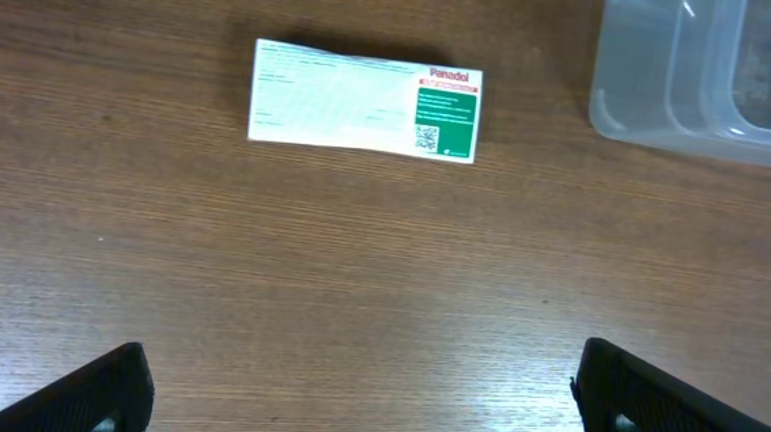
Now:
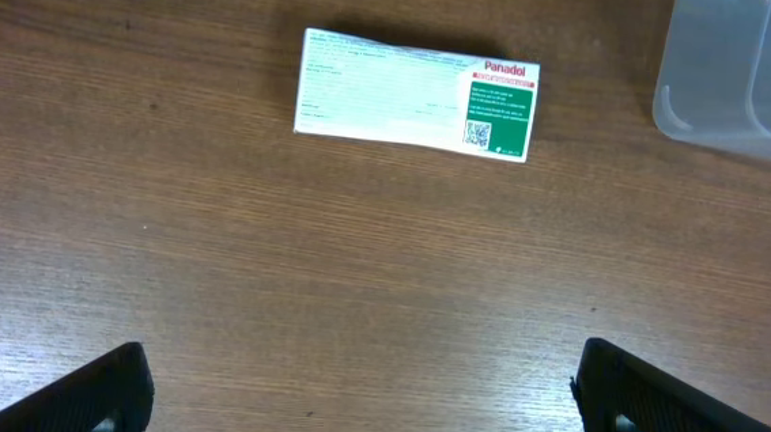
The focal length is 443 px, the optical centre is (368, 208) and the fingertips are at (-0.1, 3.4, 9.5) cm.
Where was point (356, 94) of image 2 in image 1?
[309, 102]
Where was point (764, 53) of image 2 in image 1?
[679, 59]
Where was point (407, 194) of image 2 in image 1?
[363, 197]
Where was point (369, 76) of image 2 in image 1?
[320, 85]
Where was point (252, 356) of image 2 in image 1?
[215, 364]
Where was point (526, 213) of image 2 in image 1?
[478, 213]
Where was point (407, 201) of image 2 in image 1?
[363, 205]
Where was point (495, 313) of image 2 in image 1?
[453, 309]
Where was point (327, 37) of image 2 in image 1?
[278, 47]
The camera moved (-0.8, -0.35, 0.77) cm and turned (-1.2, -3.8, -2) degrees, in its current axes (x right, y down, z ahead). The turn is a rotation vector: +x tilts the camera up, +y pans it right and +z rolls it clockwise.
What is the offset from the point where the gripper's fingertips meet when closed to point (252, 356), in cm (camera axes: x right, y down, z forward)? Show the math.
In image 1: (215, 364)
Lens distortion: small
With the camera's turn undone = (215, 364) rotated by (1.2, 3.8, 2) degrees = (243, 346)
Parallax in y = 346 - 356 = -10 px
Pixels from centre = 346 - 208 = 138 px
Depth = (focal length * move down - pixels from centre * move ahead) / parallax = (443 * (-0.35) - 138 * 0.77) / (-10) = (-155.05 - 106.26) / (-10) = -261.31 / (-10) = 26.1 cm
Right of the camera = (x - centre x) * depth / focal length = (252 - 368) * 26.1 / 443 = -6.8 cm
Down from the camera = (y - centre y) * depth / focal length = (356 - 208) * 26.1 / 443 = 8.7 cm
Offset = (right, down, depth) - fingertips = (-6.8, 8.7, 26.1) - (-0.1, 3.4, 9.5) = (-6.7, 5.3, 16.6) cm
Is that point where the fingertips would close? no
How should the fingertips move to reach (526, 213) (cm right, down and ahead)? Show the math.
In image 1: (478, 213)
Lens distortion: small, but the point shifts too little to triangulate reliably
Depth: about 26.3 cm
Right of the camera = (x - centre x) * depth / focal length = (526 - 368) * 26.3 / 443 = 9.4 cm
Down from the camera = (y - centre y) * depth / focal length = (213 - 208) * 26.3 / 443 = 0.3 cm
Offset = (right, down, depth) - fingertips = (9.4, 0.3, 26.3) - (-0.1, 3.4, 9.5) = (9.5, -3.1, 16.8) cm
Is that point where the fingertips would close? no
